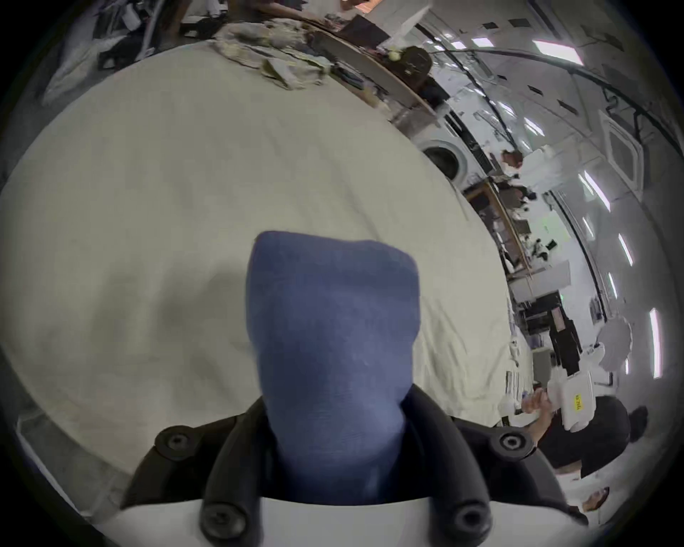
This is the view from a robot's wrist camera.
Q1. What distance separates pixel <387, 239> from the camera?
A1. 35.1 cm

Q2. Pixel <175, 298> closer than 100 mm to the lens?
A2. no

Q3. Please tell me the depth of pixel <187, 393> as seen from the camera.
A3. 12.2 cm

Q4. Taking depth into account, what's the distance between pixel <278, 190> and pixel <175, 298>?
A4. 18.0 cm

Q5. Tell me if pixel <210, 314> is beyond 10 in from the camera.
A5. no

